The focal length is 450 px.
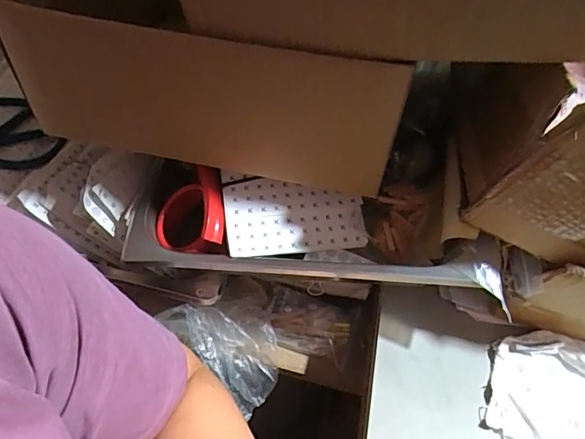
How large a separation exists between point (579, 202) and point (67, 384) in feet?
1.070

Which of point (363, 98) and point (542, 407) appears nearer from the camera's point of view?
point (363, 98)

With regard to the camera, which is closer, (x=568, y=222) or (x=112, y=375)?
(x=112, y=375)

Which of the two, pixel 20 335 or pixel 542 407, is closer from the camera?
pixel 20 335

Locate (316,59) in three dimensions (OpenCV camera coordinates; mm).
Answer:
(15, -103, 288)

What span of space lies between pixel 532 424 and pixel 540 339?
0.077 meters

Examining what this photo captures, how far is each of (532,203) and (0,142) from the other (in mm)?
541

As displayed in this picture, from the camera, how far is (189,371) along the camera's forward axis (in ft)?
1.118

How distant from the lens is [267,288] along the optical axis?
51.2 centimetres

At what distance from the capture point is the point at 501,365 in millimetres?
405

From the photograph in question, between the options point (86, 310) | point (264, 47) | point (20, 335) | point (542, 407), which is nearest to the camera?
point (20, 335)

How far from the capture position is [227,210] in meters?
0.403

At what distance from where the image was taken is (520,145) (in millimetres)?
301

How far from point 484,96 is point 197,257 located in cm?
28.2

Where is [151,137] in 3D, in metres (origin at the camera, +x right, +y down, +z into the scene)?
(-0.113, -0.066, 0.359)

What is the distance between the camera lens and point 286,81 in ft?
1.027

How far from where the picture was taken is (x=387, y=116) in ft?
1.108

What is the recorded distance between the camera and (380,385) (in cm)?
38.5

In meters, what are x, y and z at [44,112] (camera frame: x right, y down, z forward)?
(-0.208, -0.089, 0.375)

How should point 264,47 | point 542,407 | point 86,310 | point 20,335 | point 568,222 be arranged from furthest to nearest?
point 542,407, point 568,222, point 264,47, point 86,310, point 20,335

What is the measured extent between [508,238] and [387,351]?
14.5 cm

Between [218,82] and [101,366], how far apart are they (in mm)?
193

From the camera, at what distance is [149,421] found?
11.45 inches
